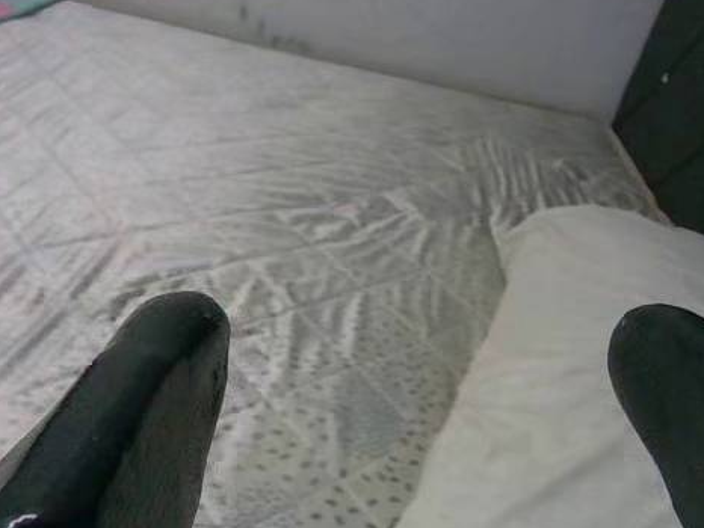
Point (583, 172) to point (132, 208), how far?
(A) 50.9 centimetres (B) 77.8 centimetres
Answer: B
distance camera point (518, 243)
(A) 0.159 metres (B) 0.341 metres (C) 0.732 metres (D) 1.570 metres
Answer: C
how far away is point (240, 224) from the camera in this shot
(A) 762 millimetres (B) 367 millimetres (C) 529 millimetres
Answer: A
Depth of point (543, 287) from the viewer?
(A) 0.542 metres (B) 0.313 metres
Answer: A
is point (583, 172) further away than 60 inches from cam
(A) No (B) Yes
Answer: A
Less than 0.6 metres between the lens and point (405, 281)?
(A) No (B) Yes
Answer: A
